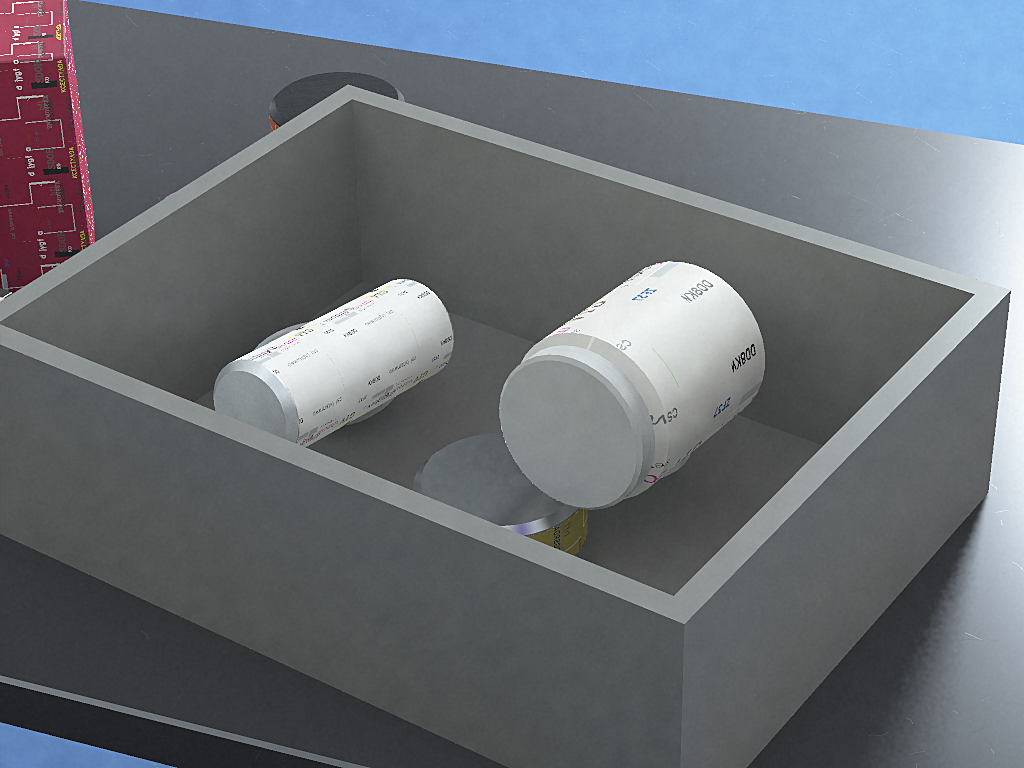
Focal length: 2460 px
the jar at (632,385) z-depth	1.119 m
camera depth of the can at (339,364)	1.193 m
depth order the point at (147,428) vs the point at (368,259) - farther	the point at (368,259)
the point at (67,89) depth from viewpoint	1.335 m
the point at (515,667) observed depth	1.044 m
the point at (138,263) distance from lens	1.240 m
